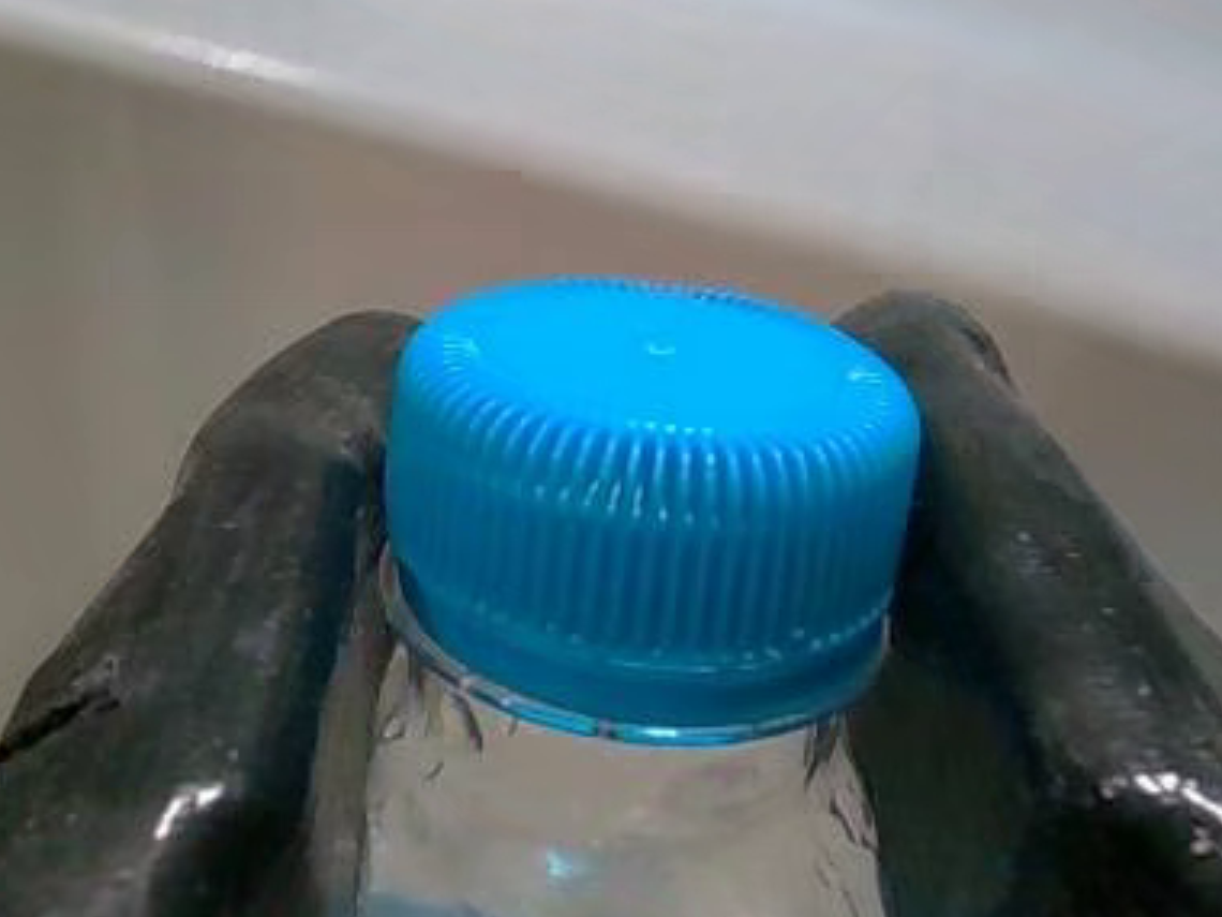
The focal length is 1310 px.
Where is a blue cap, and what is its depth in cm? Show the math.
Pixel: (654, 484)
Opposite edges: (387, 472), (900, 546)
Size in pixels = sqrt((900 - 387)^2 + (546 - 472)^2) = 518 px
Real size ≈ 2.8 cm
Depth = focal length * real size / size in pixels = 1310 * 2.8 / 518 = 7.1 cm
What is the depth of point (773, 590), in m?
0.066
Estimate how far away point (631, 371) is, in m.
0.073
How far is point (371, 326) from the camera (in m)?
0.089
